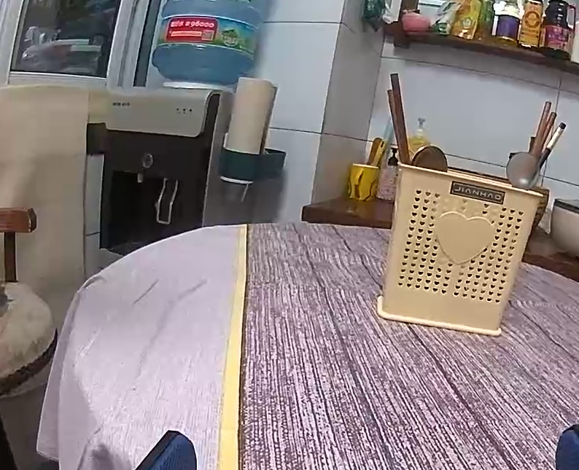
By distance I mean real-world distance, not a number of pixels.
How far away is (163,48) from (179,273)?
28.49 inches

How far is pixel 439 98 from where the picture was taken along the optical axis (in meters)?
1.341

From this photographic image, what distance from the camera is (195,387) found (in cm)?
28.2

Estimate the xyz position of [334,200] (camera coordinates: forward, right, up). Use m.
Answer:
(1.232, 0.122, 0.095)

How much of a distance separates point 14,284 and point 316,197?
2.498 ft

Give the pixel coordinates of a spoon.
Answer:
(521,169)

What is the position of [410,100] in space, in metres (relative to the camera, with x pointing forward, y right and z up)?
(1.384, 0.378, 0.451)

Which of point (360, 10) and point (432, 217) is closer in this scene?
point (432, 217)

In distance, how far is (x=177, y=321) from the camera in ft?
1.238

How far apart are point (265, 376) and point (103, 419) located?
12.0 cm

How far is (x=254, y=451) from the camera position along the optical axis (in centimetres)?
22.5

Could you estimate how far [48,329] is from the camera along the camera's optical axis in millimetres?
574

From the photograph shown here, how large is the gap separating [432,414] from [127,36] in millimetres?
1191

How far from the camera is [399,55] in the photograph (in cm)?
137.8

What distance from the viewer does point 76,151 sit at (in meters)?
1.004

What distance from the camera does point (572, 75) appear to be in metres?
1.145

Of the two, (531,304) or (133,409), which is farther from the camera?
(531,304)

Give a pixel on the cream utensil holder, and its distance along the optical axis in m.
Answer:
[459, 248], 0.402 m

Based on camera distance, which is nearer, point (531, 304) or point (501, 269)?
point (501, 269)

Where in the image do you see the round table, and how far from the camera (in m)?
(448, 435), 0.248 m
